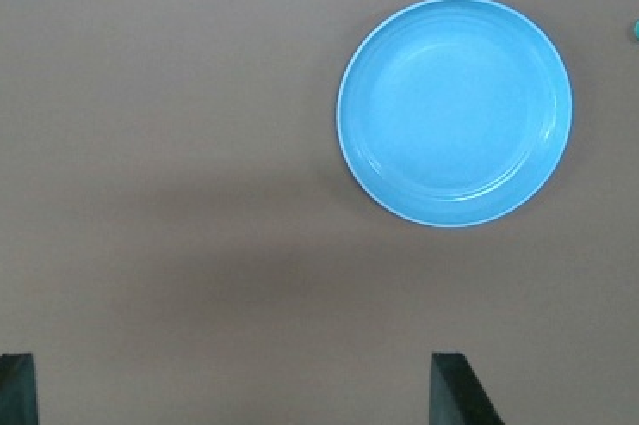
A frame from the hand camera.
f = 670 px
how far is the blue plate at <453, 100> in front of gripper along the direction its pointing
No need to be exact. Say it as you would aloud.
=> Forty-two centimetres
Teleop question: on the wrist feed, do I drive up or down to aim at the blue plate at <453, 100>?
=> Up
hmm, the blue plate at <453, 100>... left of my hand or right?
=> Right
